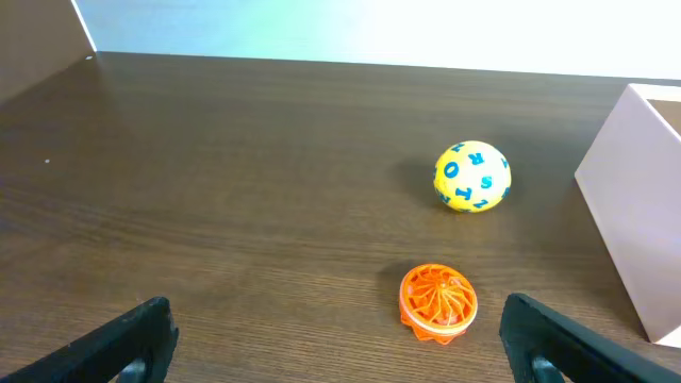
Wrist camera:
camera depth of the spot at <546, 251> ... 0.294 m
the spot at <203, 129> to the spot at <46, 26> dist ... 0.372 m
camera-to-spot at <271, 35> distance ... 0.590 m
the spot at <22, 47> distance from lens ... 0.519 m
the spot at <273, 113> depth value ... 0.470 m
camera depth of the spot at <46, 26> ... 0.552 m
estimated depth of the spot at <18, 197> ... 0.345 m
